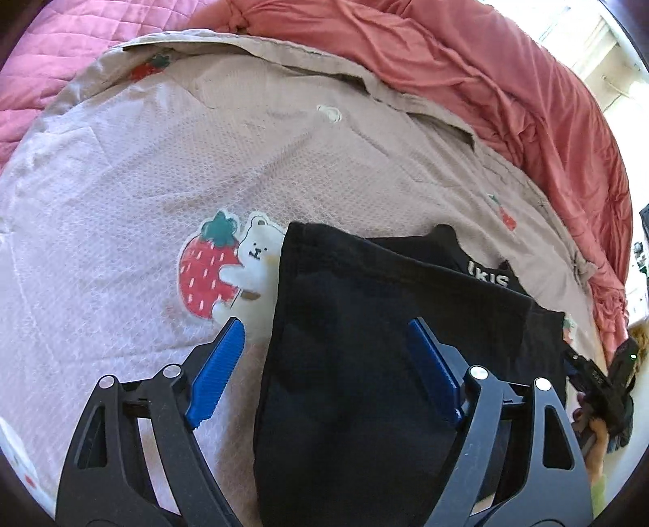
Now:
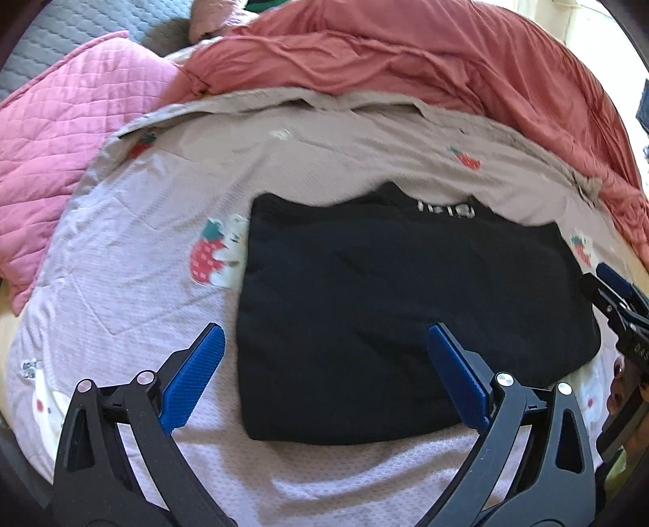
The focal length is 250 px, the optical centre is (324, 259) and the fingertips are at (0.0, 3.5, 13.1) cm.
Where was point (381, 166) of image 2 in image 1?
[436, 197]
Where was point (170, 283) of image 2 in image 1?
[146, 302]
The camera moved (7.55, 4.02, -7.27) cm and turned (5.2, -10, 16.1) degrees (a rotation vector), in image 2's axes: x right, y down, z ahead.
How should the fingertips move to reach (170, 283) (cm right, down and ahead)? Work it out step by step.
In image 1: (146, 302)
Lens distortion: too large to triangulate
Depth by eye ~ 20.7 cm
Right of the camera ~ -14.8 cm
Down from the camera ~ 2.4 cm
From the fingertips = (right, down, depth) - fingertips = (-14.8, 2.4, 20.7) - (0.0, 3.5, 13.1) = (-14.8, -1.1, 7.6) cm
Is that point where the fingertips would close? no
